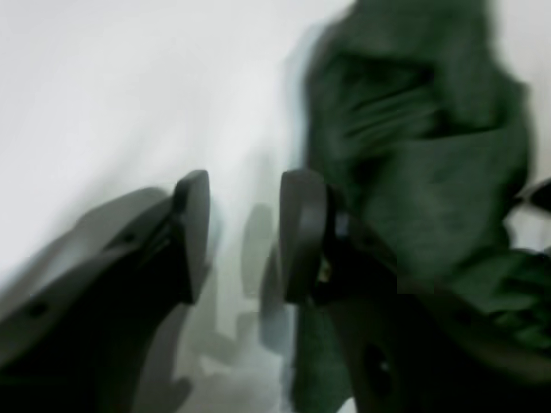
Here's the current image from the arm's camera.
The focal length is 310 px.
### distance from camera to the surface at (x=146, y=127)? A rough figure will do.
Estimated at 5 inches.

### Checking: how far is the surface at (x=193, y=127) from my camera right now? A rough figure will do.
Close to 5 inches.

### I'm trying to figure out how much farther back the surface at (x=208, y=18) is than the surface at (x=54, y=57). Any idea? A rough figure will do.
1 inch.

### Tell me the distance from the camera to the surface at (x=370, y=50). A rough figure will do.
Somewhere near 6 inches.

### Estimate the true distance between the surface at (x=146, y=127) and the surface at (x=370, y=50). A rough figure will do.
Around 4 inches, point to point.

